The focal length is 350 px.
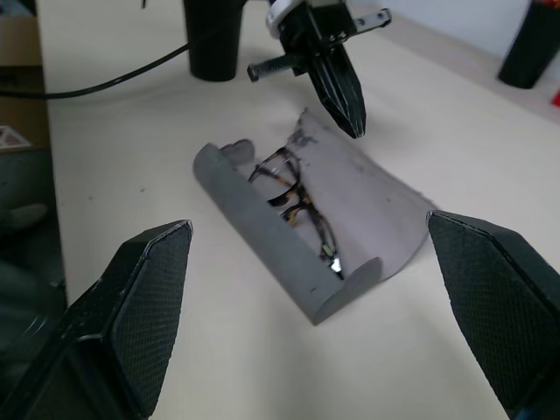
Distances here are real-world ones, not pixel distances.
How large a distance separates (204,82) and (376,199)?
261 mm

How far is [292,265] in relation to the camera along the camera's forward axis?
206 mm

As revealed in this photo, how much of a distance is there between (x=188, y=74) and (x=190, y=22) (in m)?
0.073

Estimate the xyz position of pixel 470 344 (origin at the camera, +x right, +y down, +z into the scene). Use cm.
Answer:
(4.5, 3.1, 8.0)

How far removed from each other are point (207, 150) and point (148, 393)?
0.730 ft

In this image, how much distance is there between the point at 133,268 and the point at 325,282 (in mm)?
142

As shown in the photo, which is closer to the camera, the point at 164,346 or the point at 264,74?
the point at 164,346

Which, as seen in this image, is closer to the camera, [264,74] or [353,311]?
[353,311]

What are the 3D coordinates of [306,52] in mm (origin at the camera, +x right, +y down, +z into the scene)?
(26, -138, 301)

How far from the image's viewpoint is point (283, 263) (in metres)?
0.209

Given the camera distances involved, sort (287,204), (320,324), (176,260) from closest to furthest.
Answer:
1. (176,260)
2. (320,324)
3. (287,204)

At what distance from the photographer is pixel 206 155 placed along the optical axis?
0.890 ft

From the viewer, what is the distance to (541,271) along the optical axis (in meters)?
0.064

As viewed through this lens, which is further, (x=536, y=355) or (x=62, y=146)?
(x=62, y=146)

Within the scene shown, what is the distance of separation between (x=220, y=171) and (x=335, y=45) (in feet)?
0.488

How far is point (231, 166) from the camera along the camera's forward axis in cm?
26.5

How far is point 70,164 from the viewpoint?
0.285 m

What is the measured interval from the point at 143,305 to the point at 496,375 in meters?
0.073

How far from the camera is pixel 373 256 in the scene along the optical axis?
243 mm

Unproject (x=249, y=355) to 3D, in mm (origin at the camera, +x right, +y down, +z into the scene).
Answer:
(-14, 78, 185)

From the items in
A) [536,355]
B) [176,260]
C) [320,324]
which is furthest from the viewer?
[320,324]

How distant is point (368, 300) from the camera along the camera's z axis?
0.715 ft

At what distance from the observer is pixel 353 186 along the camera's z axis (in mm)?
292
